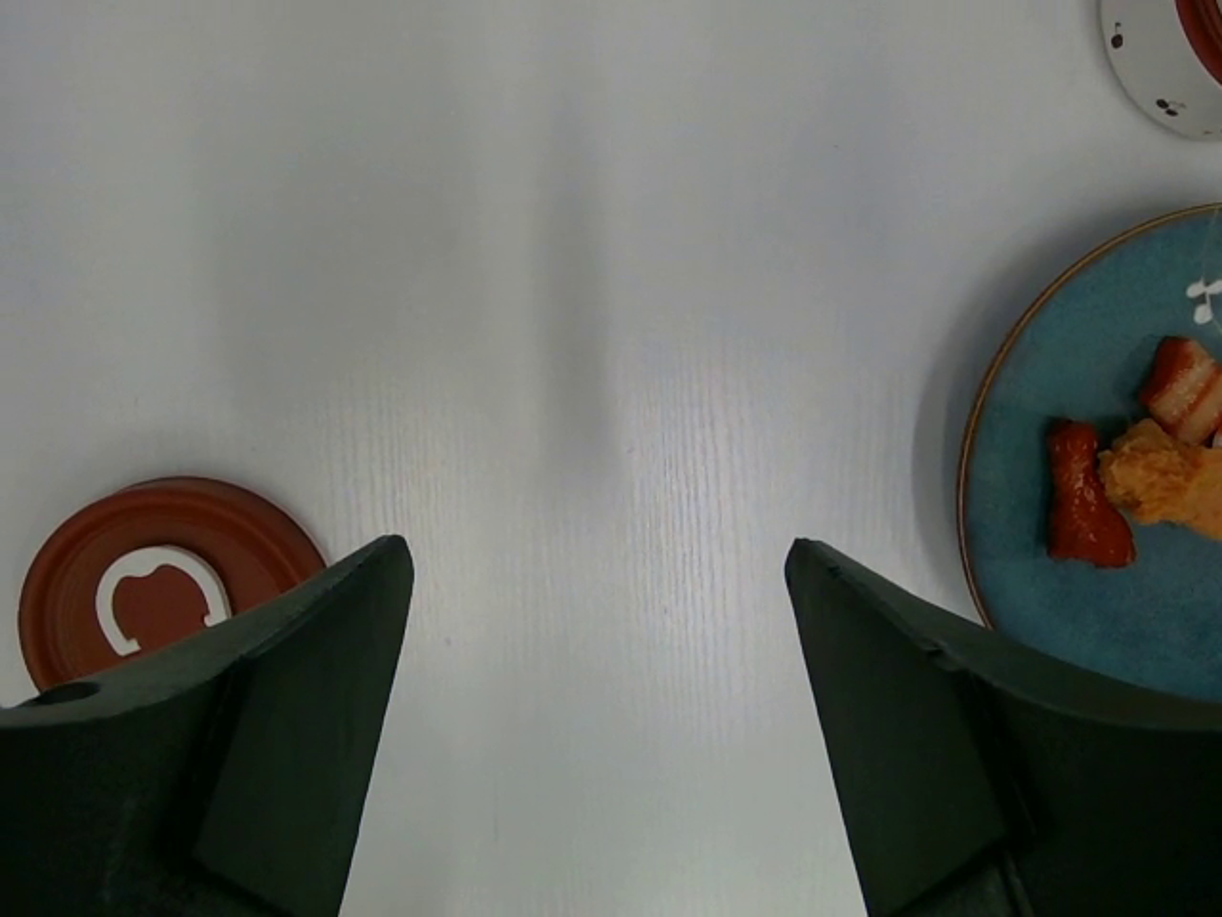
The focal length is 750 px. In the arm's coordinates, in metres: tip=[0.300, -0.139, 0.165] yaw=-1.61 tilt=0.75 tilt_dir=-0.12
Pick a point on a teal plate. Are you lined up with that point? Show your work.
Teal plate: pixel (1142, 621)
Where the gripper would land if lowered vertically: (577, 467)
Error right in the picture: about 0.243 m
Error up in the picture: about -0.064 m
Picture right, in the arm's axes = (cos(yaw), sin(yaw)) = (cos(-1.61), sin(-1.61)) = (-0.039, -0.999)
Picture up, in the arm's axes = (-sin(yaw), cos(yaw)) = (0.999, -0.039)
Move = error right * picture right + error up * picture up = 0.243 * (-0.039, -0.999) + (-0.064) * (0.999, -0.039) = (-0.073, -0.240) m
Goal = tip + move = (0.300, -0.139) + (-0.073, -0.240) = (0.227, -0.379) m
Distance to move = sqrt((-0.073)^2 + (-0.240)^2) = 0.251 m
Lined up (within 0.02 m)? 0.251 >= 0.02, so no
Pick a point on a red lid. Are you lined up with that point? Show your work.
Red lid: pixel (172, 554)
Where the gripper would land if lowered vertically: (577, 467)
Error right in the picture: about -0.154 m
Error up in the picture: about -0.033 m
Picture right, in the arm's axes = (cos(yaw), sin(yaw)) = (cos(-1.61), sin(-1.61)) = (-0.039, -0.999)
Picture up, in the arm's axes = (-sin(yaw), cos(yaw)) = (0.999, -0.039)
Move = error right * picture right + error up * picture up = -0.154 * (-0.039, -0.999) + (-0.033) * (0.999, -0.039) = (-0.027, 0.155) m
Goal = tip + move = (0.300, -0.139) + (-0.027, 0.155) = (0.273, 0.016) m
Distance to move = sqrt((-0.027)^2 + 0.155^2) = 0.157 m
Lined up (within 0.02 m)? 0.157 >= 0.02, so no
